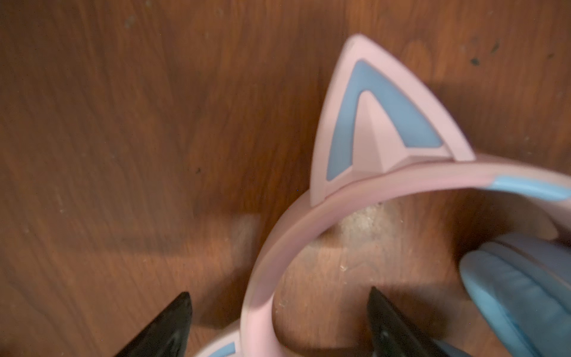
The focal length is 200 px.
Prompt: in gripper-cam coordinates, is the cat-ear headphones an up move or a down move?
Response: Up.

Prompt: What's the forward offset of the cat ear from the fingertips along the tool axis?
Response: 0.3in.

Prompt: which direction should the robot hand go, and how much, to face the cat ear straight on
Response: Right: 1.5in / up: 2.9in.

Prompt: What's the approach distance from the fingertips to the cat-ear headphones?
Response: 0.2in.

Prompt: left or right of the gripper, the cat-ear headphones?
Response: Right.

